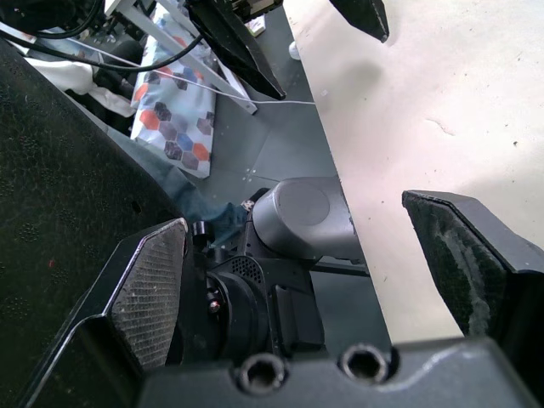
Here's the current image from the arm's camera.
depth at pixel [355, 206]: 19.5 cm
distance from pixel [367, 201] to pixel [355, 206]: 0.8 cm
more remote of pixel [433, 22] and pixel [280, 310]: pixel [280, 310]
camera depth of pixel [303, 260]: 37.3 cm
